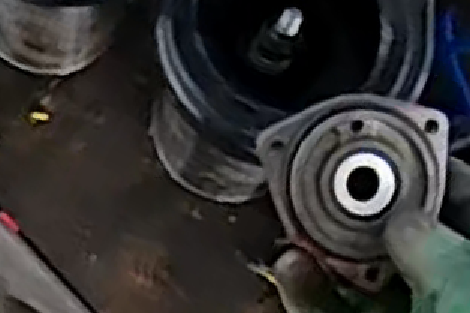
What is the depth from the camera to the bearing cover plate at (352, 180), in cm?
37.1
